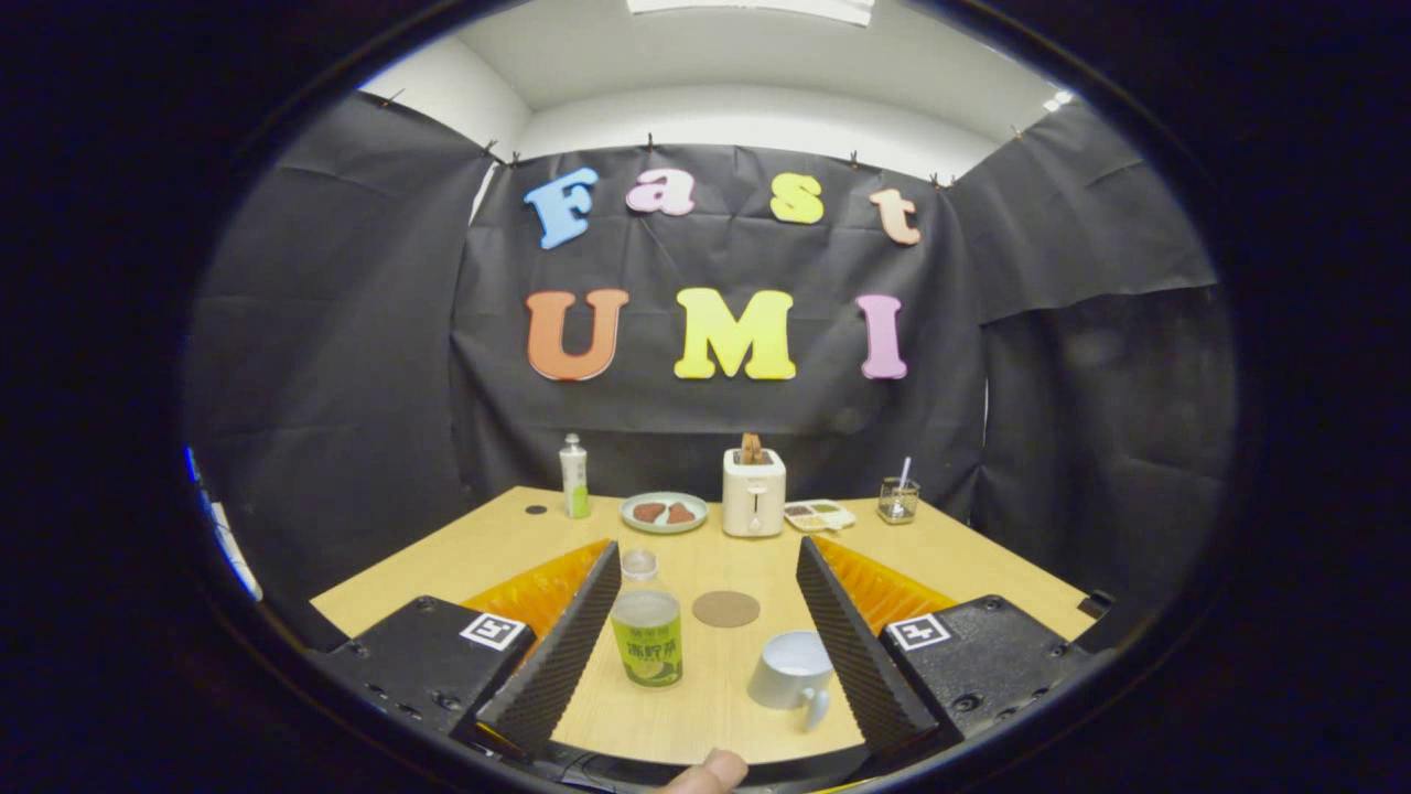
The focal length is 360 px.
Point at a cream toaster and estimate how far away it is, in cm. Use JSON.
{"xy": [752, 478], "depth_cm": 66.0}
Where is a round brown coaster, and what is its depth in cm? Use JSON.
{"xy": [722, 608], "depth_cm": 40.3}
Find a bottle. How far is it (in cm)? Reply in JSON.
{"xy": [570, 455], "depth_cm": 72.4}
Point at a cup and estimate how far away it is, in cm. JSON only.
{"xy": [898, 497], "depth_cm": 70.8}
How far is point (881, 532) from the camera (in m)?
0.650
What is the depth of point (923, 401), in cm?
100.1
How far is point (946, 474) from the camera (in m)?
0.992
